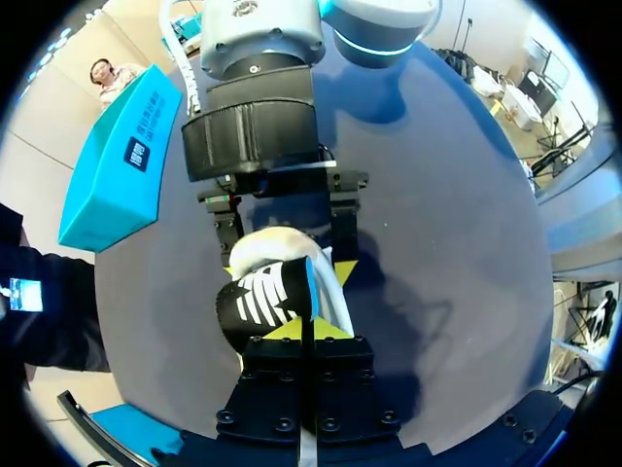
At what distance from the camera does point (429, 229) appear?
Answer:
0.209 m
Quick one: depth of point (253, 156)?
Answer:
0.069 m
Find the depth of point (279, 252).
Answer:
0.114 m
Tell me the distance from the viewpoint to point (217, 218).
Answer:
0.162 m
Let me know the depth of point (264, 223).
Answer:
0.244 m
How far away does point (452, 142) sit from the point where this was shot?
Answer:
0.223 m
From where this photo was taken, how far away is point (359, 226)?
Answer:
0.224 m
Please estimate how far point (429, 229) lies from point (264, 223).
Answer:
0.195 m
